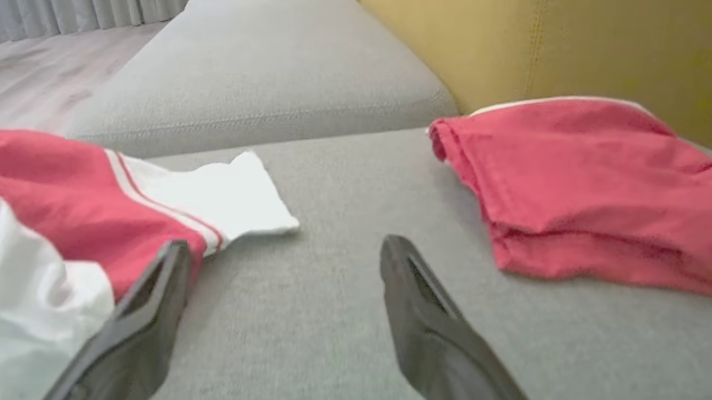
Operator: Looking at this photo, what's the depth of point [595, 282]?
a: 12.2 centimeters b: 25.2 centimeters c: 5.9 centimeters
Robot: b
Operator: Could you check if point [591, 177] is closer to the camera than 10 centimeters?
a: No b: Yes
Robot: a
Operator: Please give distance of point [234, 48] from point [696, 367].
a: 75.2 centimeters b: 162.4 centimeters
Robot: a
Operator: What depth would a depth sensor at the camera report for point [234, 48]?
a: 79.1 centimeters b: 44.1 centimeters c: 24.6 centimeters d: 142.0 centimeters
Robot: a
